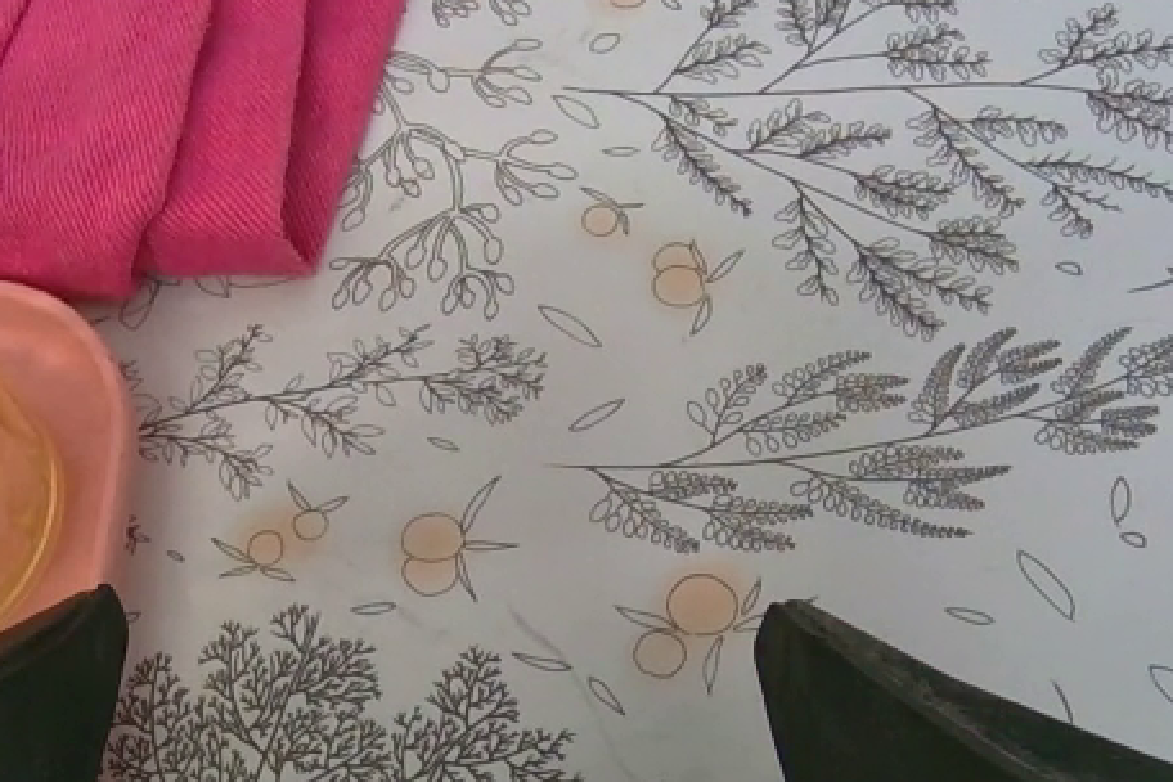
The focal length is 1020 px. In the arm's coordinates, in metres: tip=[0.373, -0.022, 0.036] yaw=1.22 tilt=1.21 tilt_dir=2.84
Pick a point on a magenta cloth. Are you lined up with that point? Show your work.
Magenta cloth: pixel (75, 86)
Where the gripper would land if lowered vertically: (460, 653)
Error right in the image ≈ -0.073 m
Error up in the image ≈ 0.109 m
Image right, in the arm's axes = (cos(yaw), sin(yaw)) = (cos(1.22), sin(1.22)) = (0.344, 0.939)
Image up, in the arm's axes = (-sin(yaw), cos(yaw)) = (-0.939, 0.344)
Move = error right * image right + error up * image up = -0.073 * (0.344, 0.939) + 0.109 * (-0.939, 0.344) = (-0.127, -0.031) m
Target = tip + move = (0.373, -0.022) + (-0.127, -0.031) = (0.246, -0.053) m
Distance to move = sqrt((-0.127)^2 + (-0.031)^2) = 0.131 m
Lined up (within 0.02 m)? 0.131 >= 0.02, so no
